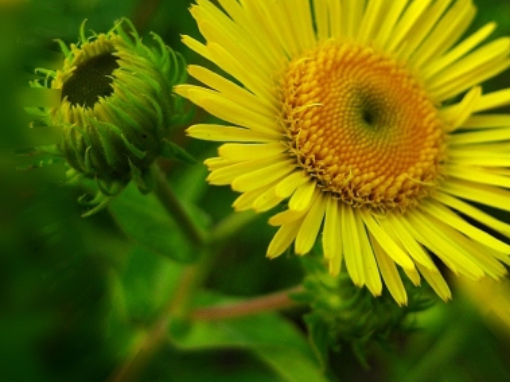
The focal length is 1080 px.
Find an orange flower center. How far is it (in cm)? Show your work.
Location: (362, 125)
Edges: (300, 57), (424, 195)
Size in pixels = √((424 − 300)² + (195 − 57)²) = 186 px
True size ≈ 1.7 cm
Depth = focal length × true size ÷ size in pixels = 1080 × 1.7 ÷ 186 = 9.9 cm
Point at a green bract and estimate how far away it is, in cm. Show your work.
Location: (116, 108)
Edges: (104, 205), (124, 19)
Size in pixels = √((124 − 104)² + (205 − 19)²) = 187 px
True size ≈ 1.5 cm
Depth = focal length × true size ÷ size in pixels = 1080 × 1.5 ÷ 187 = 8.7 cm
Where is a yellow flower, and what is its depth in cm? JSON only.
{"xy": [365, 117], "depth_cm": 10.2}
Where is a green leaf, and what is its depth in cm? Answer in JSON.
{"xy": [273, 355], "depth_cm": 10.0}
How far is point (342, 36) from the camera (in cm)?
10.5
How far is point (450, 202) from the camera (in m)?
0.10
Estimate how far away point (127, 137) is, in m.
0.09
